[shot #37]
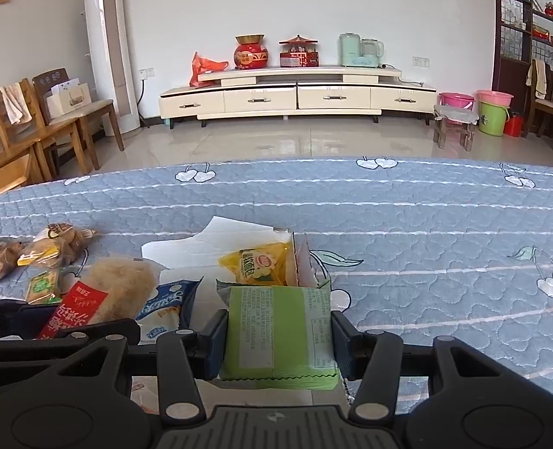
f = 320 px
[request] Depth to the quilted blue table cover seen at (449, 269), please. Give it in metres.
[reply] 0.33
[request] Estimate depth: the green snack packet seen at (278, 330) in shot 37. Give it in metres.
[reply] 0.12
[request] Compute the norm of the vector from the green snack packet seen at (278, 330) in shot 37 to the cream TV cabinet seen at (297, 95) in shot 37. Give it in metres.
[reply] 2.55
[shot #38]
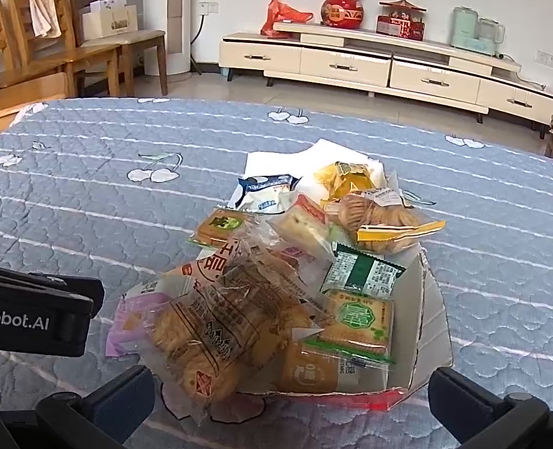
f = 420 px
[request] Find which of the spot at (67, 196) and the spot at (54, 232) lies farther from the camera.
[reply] spot at (67, 196)
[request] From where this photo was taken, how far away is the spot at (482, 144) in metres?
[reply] 0.68
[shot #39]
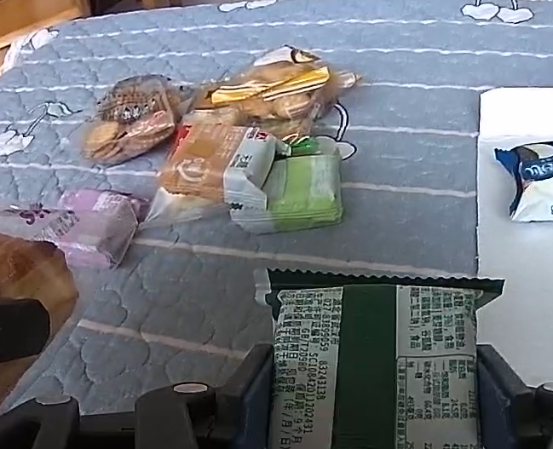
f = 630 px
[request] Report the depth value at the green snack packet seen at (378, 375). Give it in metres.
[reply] 0.12
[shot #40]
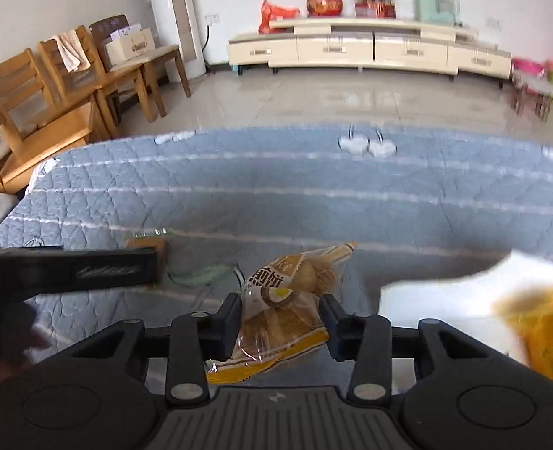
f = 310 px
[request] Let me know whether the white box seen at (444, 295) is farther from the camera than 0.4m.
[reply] No
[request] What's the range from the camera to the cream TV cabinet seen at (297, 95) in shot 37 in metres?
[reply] 2.43
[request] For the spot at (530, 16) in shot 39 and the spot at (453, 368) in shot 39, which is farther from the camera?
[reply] spot at (530, 16) in shot 39
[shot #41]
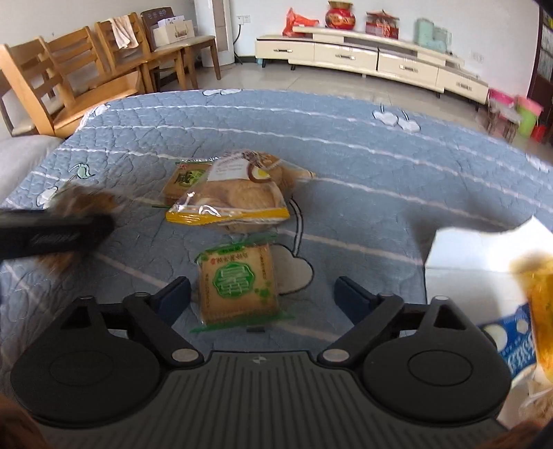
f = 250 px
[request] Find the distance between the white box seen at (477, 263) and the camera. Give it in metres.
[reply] 0.15
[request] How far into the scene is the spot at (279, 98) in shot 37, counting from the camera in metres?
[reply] 2.45
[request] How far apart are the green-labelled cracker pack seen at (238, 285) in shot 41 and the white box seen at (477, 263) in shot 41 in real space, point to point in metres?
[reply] 0.18
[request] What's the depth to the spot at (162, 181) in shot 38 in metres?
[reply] 0.51
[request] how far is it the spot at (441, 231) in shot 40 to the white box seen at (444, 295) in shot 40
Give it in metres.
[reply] 0.08
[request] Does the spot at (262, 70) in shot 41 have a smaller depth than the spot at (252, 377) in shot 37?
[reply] No
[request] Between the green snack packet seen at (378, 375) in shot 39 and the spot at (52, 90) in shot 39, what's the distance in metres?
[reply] 0.57
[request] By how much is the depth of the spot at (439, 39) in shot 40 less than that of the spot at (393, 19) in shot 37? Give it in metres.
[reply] 0.41
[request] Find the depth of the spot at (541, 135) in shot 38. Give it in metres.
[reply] 2.50
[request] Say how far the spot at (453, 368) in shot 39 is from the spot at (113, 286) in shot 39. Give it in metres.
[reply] 0.25
